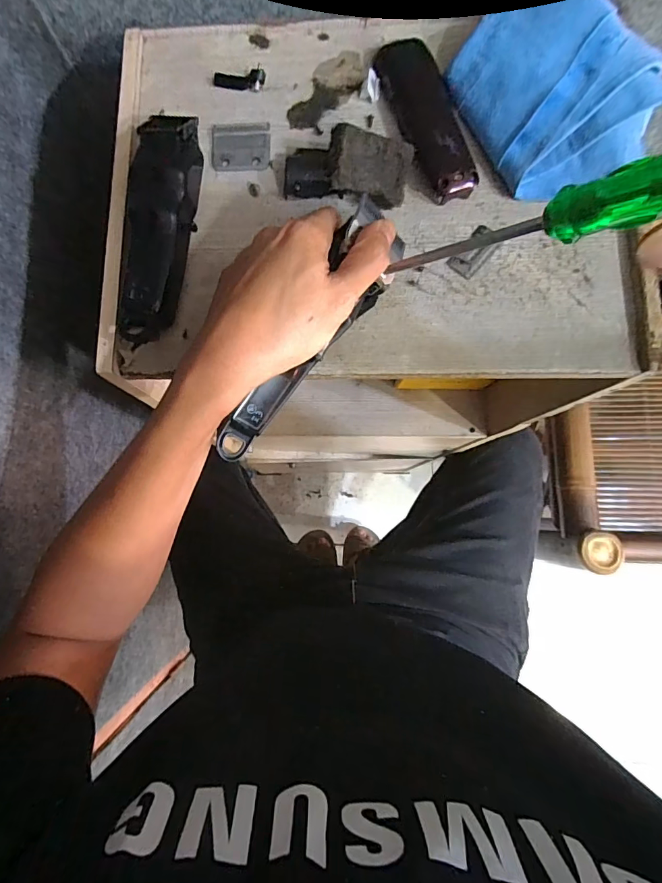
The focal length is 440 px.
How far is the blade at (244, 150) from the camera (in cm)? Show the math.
Endpoints: (211, 146), (270, 146)
True span ≈ 4.8 cm
Apparent span = 270 - 211 = 59 px
Distance from the camera = focal length × true span / apparent span = 440 × 4.8 / 59 = 35.8 cm
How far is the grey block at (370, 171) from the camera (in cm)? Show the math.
Endpoints: (329, 153), (407, 180)
True span ≈ 6.0 cm
Apparent span = √((407 - 329)² + (180 - 153)²) = 83 px
Distance from the camera = focal length × true span / apparent span = 440 × 6.0 / 83 = 31.8 cm
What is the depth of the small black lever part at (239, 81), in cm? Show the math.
Endpoints: (212, 84), (265, 77)
True span ≈ 4.3 cm
Apparent span = √((265 - 212)² + (84 - 77)²) = 53 px
Distance from the camera = focal length × true span / apparent span = 440 × 4.3 / 53 = 35.7 cm
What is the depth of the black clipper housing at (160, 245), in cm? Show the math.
Endpoints: (171, 116), (141, 345)
True span ≈ 16.9 cm
Apparent span = √((171 - 141)² + (345 - 116)²) = 231 px
Distance from the camera = focal length × true span / apparent span = 440 × 16.9 / 231 = 32.2 cm
